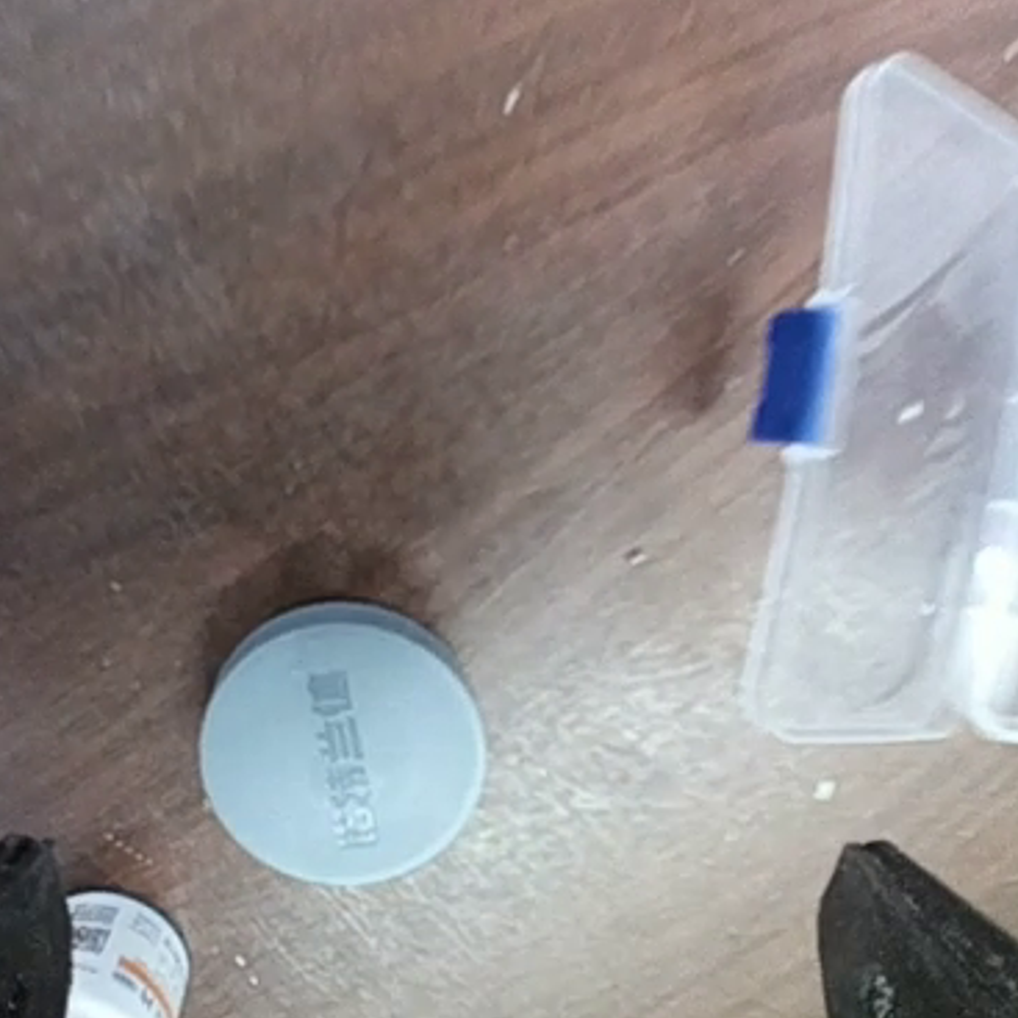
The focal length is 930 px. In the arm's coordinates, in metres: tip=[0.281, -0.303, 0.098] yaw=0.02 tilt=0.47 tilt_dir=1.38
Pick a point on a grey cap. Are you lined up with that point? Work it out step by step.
Grey cap: at (342, 733)
Going straight down, the gripper lands at: (407, 737)
Error right in the image: about -0.011 m
Error up in the image: about 0.001 m
Image right, in the arm's axes = (cos(yaw), sin(yaw)) = (cos(0.02), sin(0.02)) = (1.000, 0.020)
Image up, in the arm's axes = (-sin(yaw), cos(yaw)) = (-0.020, 1.000)
Move = error right * image right + error up * image up = -0.011 * (1.000, 0.020) + 0.001 * (-0.020, 1.000) = (-0.011, 0.001) m
New position = tip + move = (0.281, -0.303) + (-0.011, 0.001) = (0.270, -0.302) m
Distance to move = sqrt((-0.011)^2 + 0.001^2) = 0.011 m
Lined up (within 0.02 m)? 0.011 < 0.02, so yes
